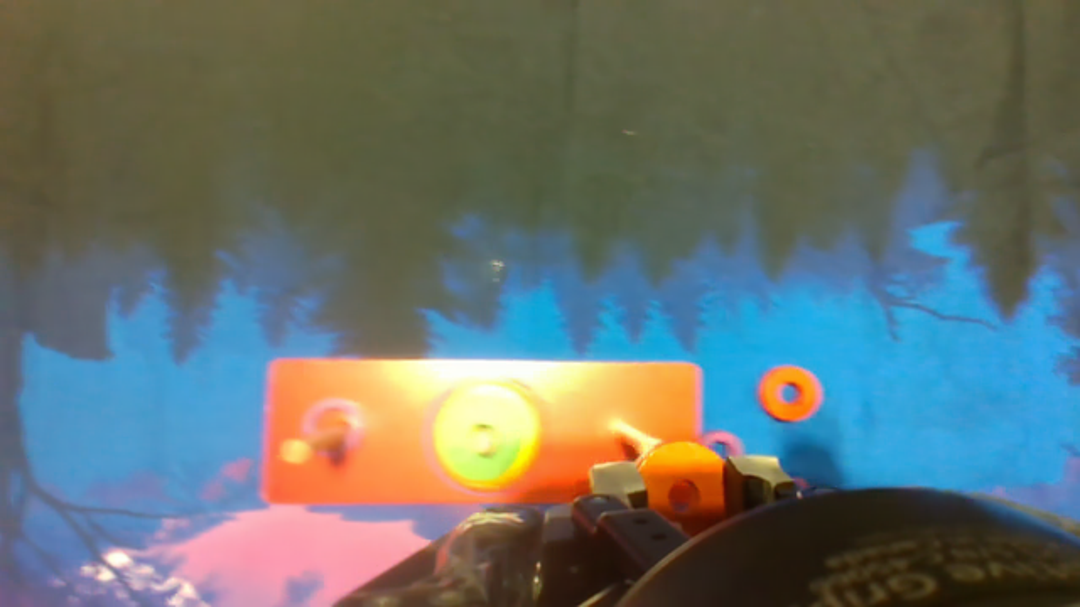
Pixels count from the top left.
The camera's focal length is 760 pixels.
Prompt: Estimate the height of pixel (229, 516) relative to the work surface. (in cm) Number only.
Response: 0.0

